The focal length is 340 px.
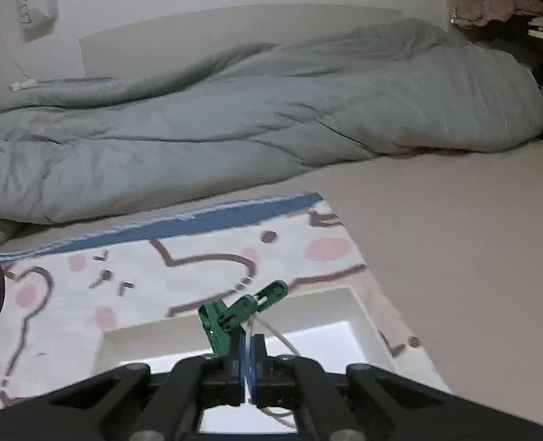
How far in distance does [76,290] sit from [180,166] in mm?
320

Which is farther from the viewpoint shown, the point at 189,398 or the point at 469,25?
the point at 469,25

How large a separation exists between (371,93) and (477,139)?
298mm

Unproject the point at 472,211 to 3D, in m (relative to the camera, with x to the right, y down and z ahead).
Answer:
(0.366, -0.026, 0.547)

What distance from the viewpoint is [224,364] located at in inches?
3.90

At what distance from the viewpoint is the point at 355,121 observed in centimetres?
70.7

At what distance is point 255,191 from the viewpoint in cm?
67.2

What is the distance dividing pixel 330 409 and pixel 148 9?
3.993 feet

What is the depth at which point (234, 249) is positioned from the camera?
0.490 meters

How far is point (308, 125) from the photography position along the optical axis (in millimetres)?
696

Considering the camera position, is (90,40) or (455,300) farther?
(90,40)

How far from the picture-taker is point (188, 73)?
89.8cm

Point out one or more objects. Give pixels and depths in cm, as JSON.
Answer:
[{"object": "bear-print blanket", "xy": [67, 301], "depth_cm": 41.3}, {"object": "rumpled grey duvet", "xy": [196, 139], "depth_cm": 67.4}, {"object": "green plastic clip", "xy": [231, 319], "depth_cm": 13.9}, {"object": "white box", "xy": [353, 310], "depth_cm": 33.9}, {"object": "beige bed sheet", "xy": [472, 250], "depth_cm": 46.0}]

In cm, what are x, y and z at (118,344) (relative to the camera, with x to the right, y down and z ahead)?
(-16.4, 13.0, 32.2)

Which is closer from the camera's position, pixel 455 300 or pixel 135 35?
pixel 455 300

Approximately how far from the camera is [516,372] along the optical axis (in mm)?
274

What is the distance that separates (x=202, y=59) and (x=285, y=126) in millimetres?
418

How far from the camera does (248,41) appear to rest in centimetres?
104.9
